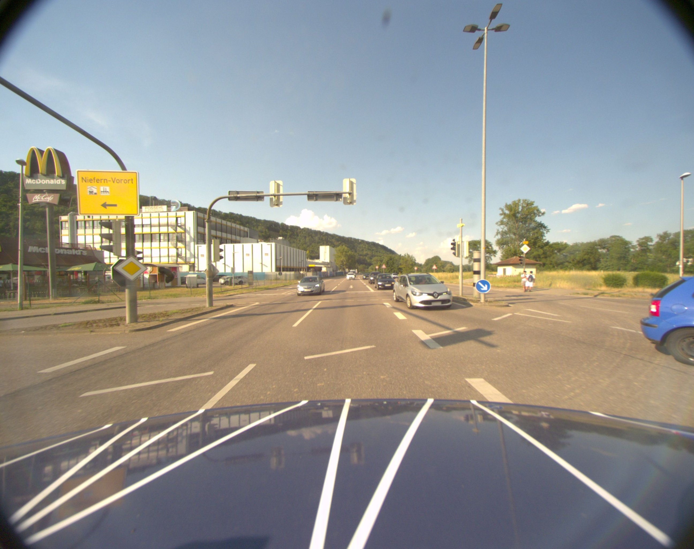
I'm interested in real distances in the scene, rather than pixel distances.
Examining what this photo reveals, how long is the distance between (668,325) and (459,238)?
33.0ft

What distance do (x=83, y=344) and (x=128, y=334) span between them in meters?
0.91

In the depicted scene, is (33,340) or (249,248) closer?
(33,340)

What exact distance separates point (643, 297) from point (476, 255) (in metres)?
7.80

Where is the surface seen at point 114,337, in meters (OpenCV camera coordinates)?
(-6.75, 1.73, 7.02)

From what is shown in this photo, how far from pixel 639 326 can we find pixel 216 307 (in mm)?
14396

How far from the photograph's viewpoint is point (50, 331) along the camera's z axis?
7.81 meters

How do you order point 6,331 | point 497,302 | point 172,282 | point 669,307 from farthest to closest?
point 172,282
point 497,302
point 6,331
point 669,307

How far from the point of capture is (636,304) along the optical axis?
13.6ft

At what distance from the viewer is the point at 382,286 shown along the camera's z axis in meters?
21.7

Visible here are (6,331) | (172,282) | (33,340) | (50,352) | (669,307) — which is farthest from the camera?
(172,282)

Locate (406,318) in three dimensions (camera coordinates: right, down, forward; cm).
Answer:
(207, 148, 875)

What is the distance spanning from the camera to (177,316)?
10.1 meters

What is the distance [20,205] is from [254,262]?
1908 inches

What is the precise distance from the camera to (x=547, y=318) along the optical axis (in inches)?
341

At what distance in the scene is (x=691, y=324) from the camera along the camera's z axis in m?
3.61

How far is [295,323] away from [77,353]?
5.27 meters

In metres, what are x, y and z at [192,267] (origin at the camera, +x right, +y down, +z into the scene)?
(-40.68, -2.41, 63.49)

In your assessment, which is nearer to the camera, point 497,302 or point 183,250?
point 497,302

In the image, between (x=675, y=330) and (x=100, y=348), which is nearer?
(x=675, y=330)

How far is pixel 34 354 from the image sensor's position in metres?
5.72

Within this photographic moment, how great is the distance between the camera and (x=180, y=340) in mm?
6638

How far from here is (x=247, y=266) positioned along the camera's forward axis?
61.4m
